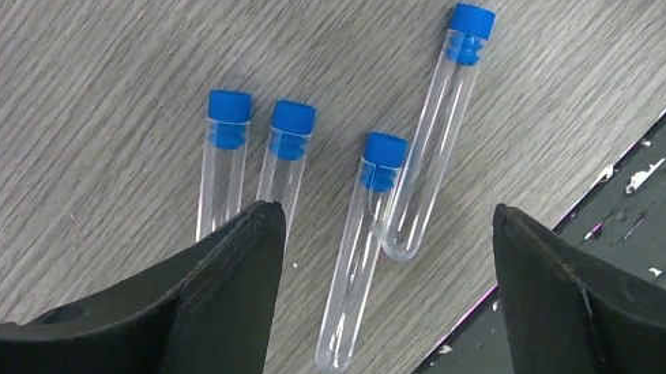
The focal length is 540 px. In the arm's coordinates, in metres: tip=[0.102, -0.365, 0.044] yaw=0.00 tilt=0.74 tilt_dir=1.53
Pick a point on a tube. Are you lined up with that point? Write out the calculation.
Tube: at (229, 108)
Going straight down, the gripper lands at: (384, 195)
Gap right in the picture ≈ -0.047 m
Gap up in the picture ≈ 0.029 m
Picture right, in the arm's axes = (cos(yaw), sin(yaw)) = (cos(0.00), sin(0.00)) = (1.000, 0.000)
Picture up, in the arm's axes = (-sin(yaw), cos(yaw)) = (0.000, 1.000)
Move = gap right · picture right + gap up · picture up = -0.047 · (1.000, 0.000) + 0.029 · (0.000, 1.000) = (-0.047, 0.029) m
Goal = tip + move = (0.102, -0.365) + (-0.047, 0.029) = (0.055, -0.336) m
Length of the move = √((-0.047)² + 0.029²) = 0.055 m
Lined up (within 0.02 m)? 0.055 ≥ 0.02, so no
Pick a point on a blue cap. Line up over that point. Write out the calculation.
Blue cap: at (474, 21)
Going straight down, the gripper lands at: (384, 195)
Gap right in the picture ≈ 0.026 m
Gap up in the picture ≈ 0.055 m
Picture right, in the arm's axes = (cos(yaw), sin(yaw)) = (cos(0.00), sin(0.00)) = (1.000, 0.000)
Picture up, in the arm's axes = (-sin(yaw), cos(yaw)) = (0.000, 1.000)
Move = gap right · picture right + gap up · picture up = 0.026 · (1.000, 0.000) + 0.055 · (0.000, 1.000) = (0.026, 0.055) m
Goal = tip + move = (0.102, -0.365) + (0.026, 0.055) = (0.128, -0.310) m
Length of the move = √(0.026² + 0.055²) = 0.061 m
Lined up before the move (within 0.02 m)? 0.061 ≥ 0.02, so no
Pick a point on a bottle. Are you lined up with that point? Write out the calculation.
Bottle: at (414, 197)
Going straight down, the gripper lands at: (384, 195)
Gap right in the picture ≈ 0.010 m
Gap up in the picture ≈ -0.001 m
Picture right, in the arm's axes = (cos(yaw), sin(yaw)) = (cos(0.00), sin(0.00)) = (1.000, 0.000)
Picture up, in the arm's axes = (-sin(yaw), cos(yaw)) = (0.000, 1.000)
Move = gap right · picture right + gap up · picture up = 0.010 · (1.000, 0.000) + (-0.001) · (0.000, 1.000) = (0.010, -0.001) m
Goal = tip + move = (0.102, -0.365) + (0.010, -0.001) = (0.112, -0.366) m
Length of the move = √(0.010² + (-0.001)²) = 0.010 m
Lined up (within 0.02 m)? 0.010 < 0.02, so yes
